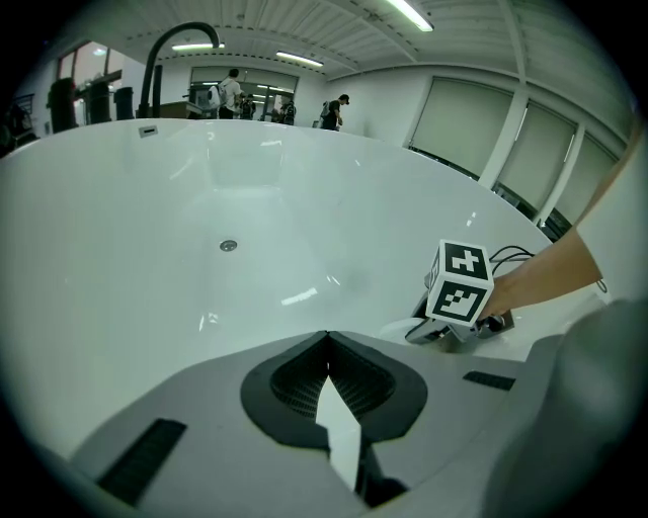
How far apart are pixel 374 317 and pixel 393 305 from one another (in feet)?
0.25

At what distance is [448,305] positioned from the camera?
0.478 feet

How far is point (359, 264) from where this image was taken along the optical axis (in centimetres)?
46.1

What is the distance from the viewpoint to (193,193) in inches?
24.90

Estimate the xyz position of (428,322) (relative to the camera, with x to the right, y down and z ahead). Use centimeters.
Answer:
(16.2, 9.9, 20.4)

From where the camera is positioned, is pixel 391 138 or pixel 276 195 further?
pixel 391 138

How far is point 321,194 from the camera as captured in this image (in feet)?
1.98

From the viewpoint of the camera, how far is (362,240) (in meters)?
0.45

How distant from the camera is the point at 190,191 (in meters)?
0.62

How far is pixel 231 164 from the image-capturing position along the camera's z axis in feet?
2.48

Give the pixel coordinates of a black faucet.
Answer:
(157, 47)

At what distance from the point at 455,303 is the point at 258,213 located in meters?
0.79

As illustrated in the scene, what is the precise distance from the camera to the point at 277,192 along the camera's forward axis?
901 mm

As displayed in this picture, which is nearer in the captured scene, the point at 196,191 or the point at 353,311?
the point at 353,311

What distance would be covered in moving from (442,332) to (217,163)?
1195 millimetres

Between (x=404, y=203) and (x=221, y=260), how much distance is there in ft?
1.91

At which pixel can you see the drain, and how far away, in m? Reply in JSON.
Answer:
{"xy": [228, 244], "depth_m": 0.530}

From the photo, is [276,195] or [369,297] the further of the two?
[276,195]

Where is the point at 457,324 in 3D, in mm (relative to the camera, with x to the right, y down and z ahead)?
(177, 88, 159)
